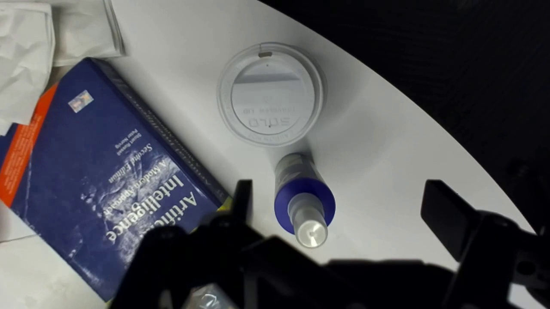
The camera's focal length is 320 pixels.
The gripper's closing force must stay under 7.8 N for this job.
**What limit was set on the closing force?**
Under 7.8 N.

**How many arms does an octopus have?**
An octopus has eight arms.

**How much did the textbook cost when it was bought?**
I can't tell what it cost from the photo.

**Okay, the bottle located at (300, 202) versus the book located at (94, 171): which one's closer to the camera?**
the bottle

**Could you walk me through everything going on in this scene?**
A pale table with a curved edge holds a blue textbook, a round white lid and an upright blue and silver object that looks like a bottle. Some crumpled white material lies in the top left corner, and the area beyond the table is dark. Black gripper parts reach in along the bottom and right of the view.

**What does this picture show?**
It shows a tabletop seen from above with a blue book, a white lid and a blue and silver bottle-like object, with dark gripper parts in the foreground.

